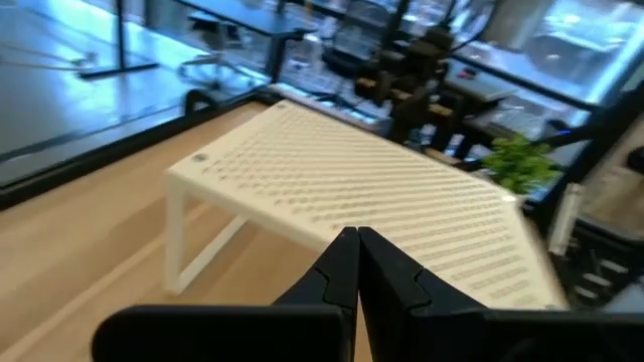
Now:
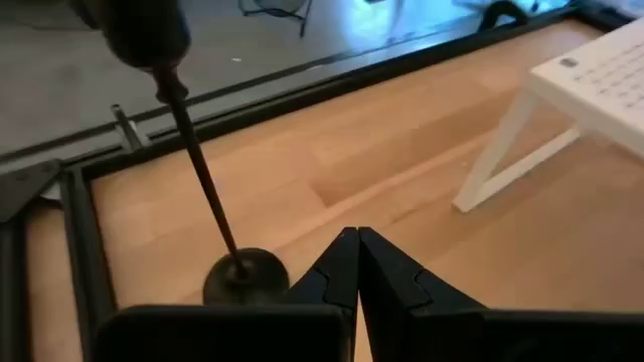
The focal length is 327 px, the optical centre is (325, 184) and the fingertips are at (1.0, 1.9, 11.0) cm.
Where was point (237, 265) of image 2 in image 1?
out of view
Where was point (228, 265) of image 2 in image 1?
out of view
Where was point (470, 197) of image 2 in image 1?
[176, 284]
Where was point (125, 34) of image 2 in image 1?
out of view
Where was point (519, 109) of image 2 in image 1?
[174, 203]
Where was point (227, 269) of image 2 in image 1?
out of view
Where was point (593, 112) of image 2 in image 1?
[217, 197]
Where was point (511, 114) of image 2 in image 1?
[171, 208]
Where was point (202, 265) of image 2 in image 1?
out of view
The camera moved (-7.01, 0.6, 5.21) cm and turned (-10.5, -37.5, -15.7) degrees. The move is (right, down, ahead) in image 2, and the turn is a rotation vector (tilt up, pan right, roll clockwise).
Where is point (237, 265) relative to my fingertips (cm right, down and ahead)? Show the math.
Same point in image 1: out of view, so can't triangulate
Estimated depth ≈ 23.9 cm
Right of the camera = (x - centre x) * depth / focal length = (237 - 325) * 23.9 / 327 = -6.4 cm
Down from the camera = (y - centre y) * depth / focal length = (265 - 184) * 23.9 / 327 = 5.9 cm
From the fingertips = (right, down, depth) - fingertips = (-6.4, 5.9, 23.9) - (1.0, 1.9, 11.0) = (-7.4, 4.0, 12.9) cm
Between the fingers? no
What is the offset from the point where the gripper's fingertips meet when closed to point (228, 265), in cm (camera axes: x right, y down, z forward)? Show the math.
Same point in image 1: out of view, so can't triangulate
Estimated depth ≈ 27.1 cm
Right of the camera = (x - centre x) * depth / focal length = (228 - 325) * 27.1 / 327 = -8.0 cm
Down from the camera = (y - centre y) * depth / focal length = (265 - 184) * 27.1 / 327 = 6.7 cm
From the fingertips = (right, down, depth) - fingertips = (-8.0, 6.7, 27.1) - (1.0, 1.9, 11.0) = (-9.0, 4.8, 16.1) cm
Between the fingers? no
